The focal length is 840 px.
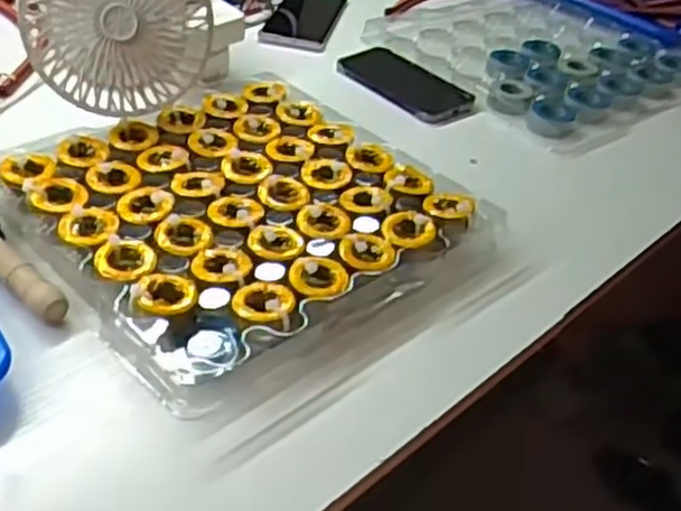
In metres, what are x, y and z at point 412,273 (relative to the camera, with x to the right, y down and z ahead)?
(0.052, 0.013, 0.600)

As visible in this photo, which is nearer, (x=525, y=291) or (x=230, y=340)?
(x=230, y=340)

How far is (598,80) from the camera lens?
2.922 feet

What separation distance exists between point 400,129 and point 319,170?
15.8 cm

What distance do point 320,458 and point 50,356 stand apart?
18.6 cm

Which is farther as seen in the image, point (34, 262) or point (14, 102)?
point (14, 102)

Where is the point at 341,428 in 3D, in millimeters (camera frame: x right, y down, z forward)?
(0, 105, 510)

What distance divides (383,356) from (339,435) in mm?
77

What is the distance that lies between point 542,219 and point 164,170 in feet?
1.035

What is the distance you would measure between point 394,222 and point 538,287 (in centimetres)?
11.8

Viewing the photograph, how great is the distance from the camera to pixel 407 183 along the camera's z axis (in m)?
0.660

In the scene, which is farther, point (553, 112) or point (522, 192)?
point (553, 112)

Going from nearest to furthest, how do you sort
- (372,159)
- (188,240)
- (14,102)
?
(188,240), (372,159), (14,102)

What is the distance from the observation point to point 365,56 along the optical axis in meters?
0.921

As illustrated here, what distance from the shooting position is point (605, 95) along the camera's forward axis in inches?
33.81

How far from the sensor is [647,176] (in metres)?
0.764

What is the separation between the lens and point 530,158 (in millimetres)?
785

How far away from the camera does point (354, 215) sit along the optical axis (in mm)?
622

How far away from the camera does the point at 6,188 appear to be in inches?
24.53

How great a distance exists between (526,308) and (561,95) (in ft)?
1.097

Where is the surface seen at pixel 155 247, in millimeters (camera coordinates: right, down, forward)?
(-126, -6, 574)

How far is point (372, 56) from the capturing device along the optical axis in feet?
3.023

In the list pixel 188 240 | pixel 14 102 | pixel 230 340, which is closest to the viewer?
pixel 230 340
